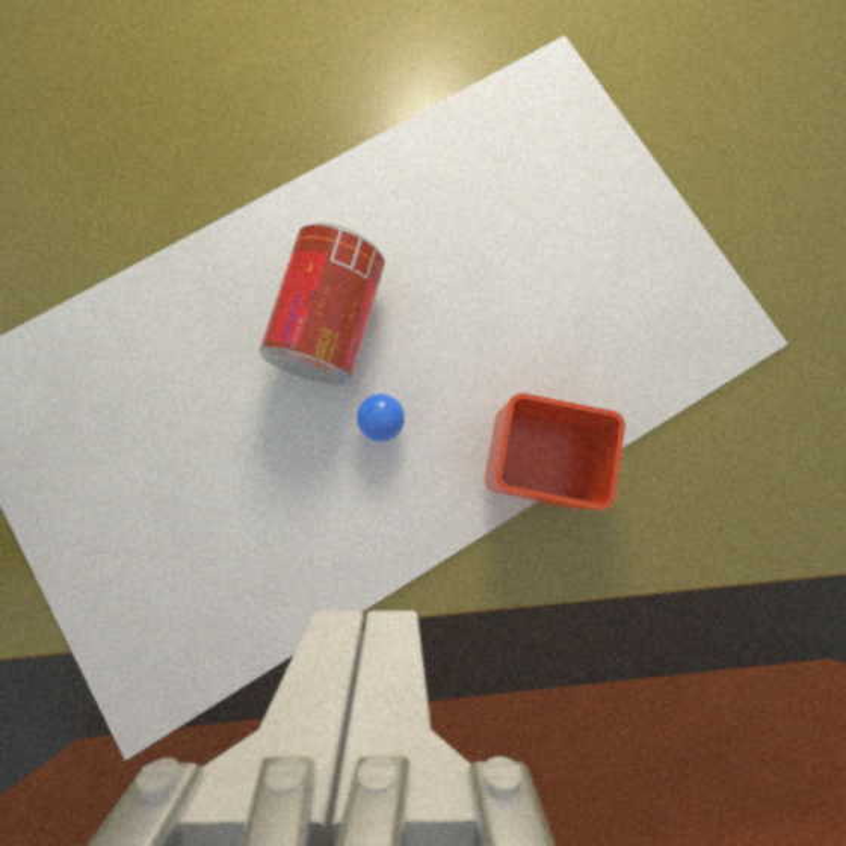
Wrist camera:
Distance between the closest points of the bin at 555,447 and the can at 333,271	12 centimeters
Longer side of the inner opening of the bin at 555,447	8 centimeters
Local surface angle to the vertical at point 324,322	69 deg
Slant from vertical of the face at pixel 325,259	90 deg
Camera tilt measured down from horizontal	82 deg
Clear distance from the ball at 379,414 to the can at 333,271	2 centimeters
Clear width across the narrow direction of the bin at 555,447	7 centimeters
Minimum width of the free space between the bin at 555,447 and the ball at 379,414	7 centimeters
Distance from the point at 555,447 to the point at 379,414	15 centimeters
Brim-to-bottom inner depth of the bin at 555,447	6 centimeters
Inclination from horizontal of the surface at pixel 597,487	90 deg
